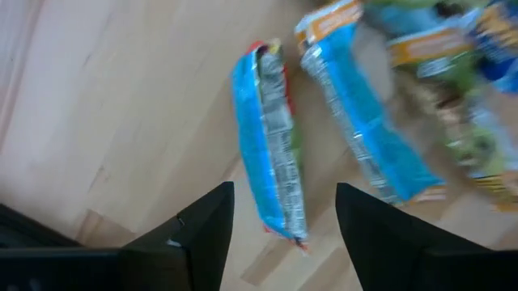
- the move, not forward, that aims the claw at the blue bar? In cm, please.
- 0.5 cm left / 0.6 cm up
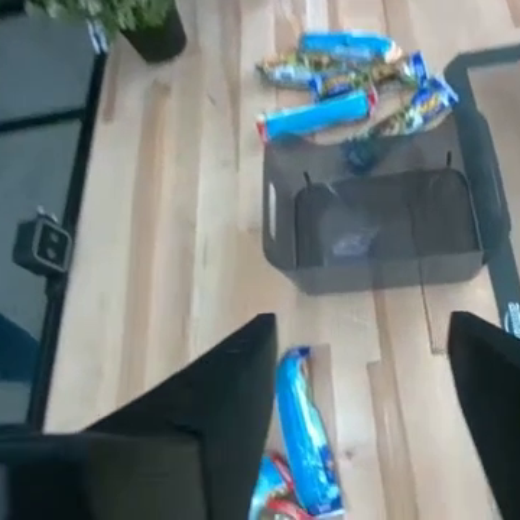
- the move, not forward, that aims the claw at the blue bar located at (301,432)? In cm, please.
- 3.2 cm left / 21.0 cm down
